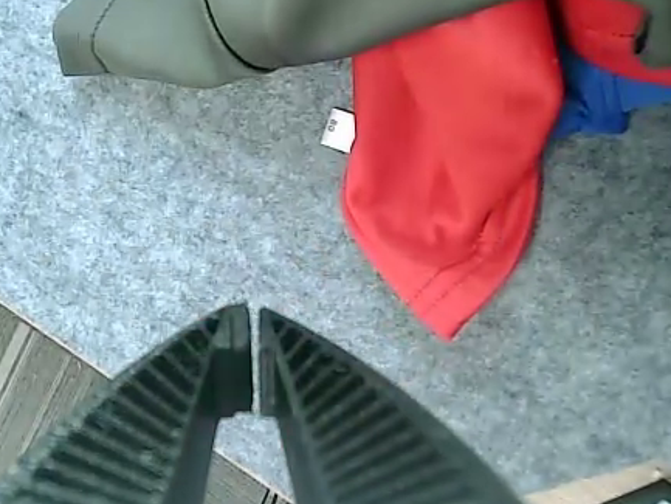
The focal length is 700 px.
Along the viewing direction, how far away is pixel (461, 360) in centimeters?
Approx. 25.3 centimeters
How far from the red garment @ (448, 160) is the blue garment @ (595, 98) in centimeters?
Approx. 4.6 centimeters
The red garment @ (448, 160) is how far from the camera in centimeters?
Approx. 22.6 centimeters
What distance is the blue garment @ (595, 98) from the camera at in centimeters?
Approx. 21.2 centimeters
